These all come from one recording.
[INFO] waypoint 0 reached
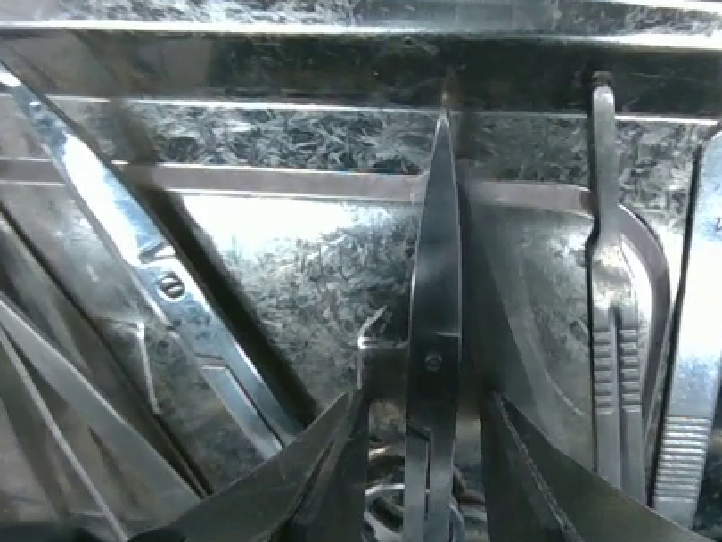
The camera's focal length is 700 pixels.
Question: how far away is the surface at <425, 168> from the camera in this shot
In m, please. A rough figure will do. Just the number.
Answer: 0.13

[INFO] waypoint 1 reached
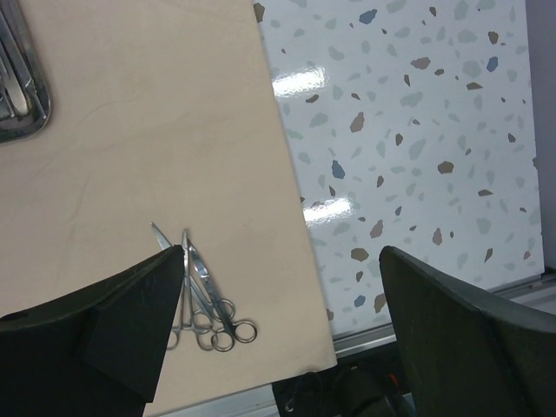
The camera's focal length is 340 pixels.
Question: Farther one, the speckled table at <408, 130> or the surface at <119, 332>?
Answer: speckled table at <408, 130>

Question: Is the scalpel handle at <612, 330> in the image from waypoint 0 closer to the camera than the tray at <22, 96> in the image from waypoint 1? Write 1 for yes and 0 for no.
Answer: 1

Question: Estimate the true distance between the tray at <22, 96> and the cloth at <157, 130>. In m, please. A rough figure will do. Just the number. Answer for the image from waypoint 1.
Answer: 0.12

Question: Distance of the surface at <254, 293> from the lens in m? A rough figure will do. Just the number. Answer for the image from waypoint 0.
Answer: 0.15

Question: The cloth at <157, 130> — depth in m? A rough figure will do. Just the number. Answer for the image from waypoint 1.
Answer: 0.33

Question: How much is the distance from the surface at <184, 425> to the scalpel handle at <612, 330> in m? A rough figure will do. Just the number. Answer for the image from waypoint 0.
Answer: 0.10

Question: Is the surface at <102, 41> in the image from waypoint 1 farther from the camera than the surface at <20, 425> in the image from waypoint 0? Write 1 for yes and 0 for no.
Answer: 1

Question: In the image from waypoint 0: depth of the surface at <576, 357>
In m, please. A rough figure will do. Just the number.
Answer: 0.14

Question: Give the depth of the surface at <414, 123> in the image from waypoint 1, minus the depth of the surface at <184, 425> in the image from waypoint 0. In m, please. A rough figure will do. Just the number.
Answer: 0.20

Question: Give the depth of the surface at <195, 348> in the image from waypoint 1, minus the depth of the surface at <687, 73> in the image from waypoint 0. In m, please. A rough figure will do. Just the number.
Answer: 0.27

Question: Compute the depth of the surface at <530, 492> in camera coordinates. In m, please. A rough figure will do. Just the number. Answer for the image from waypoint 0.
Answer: 0.09

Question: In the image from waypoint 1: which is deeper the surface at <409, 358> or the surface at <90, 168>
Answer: surface at <90, 168>

